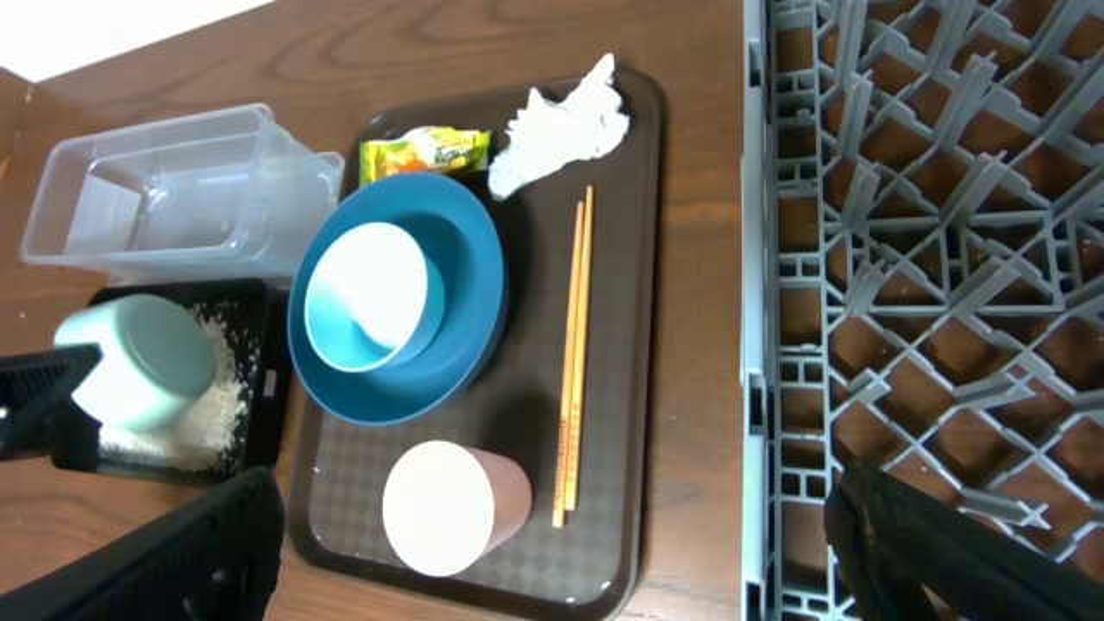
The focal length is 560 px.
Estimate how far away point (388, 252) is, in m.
0.46
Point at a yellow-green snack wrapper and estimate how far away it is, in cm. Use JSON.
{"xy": [435, 149], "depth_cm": 49.4}
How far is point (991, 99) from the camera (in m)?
0.33
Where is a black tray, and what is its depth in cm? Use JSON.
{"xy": [558, 575], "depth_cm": 38.1}
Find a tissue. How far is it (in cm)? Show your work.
Position in the image: (561, 131)
Edges: (495, 157), (620, 97)
Size in the image = sqrt((620 - 495)**2 + (157 - 97)**2) = 139 px
Actual size ~ 10.6 cm
Distance = focal length * actual size / size in the image = 560 * 10.6 / 139 = 42.7 cm
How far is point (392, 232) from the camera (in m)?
0.44
